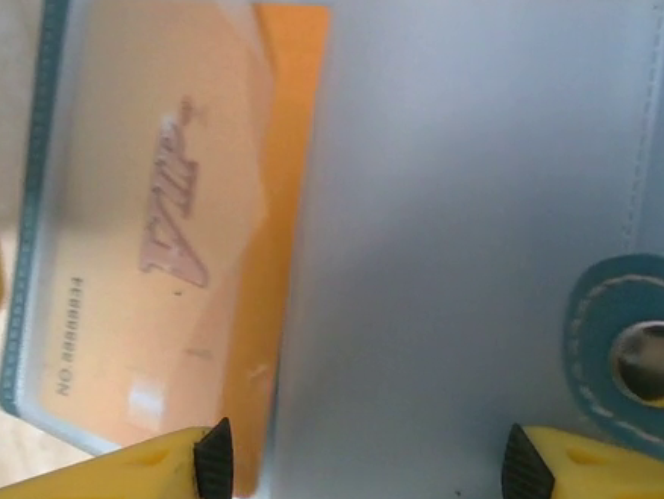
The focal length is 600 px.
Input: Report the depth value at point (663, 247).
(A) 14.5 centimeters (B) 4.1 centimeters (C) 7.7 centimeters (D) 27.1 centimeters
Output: C
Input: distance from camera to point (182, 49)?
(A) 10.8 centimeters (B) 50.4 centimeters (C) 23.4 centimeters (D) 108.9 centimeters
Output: A
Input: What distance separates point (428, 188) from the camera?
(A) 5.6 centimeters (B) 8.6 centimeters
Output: B
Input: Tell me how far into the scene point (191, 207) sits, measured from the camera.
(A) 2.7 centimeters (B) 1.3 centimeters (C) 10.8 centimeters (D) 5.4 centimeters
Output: C
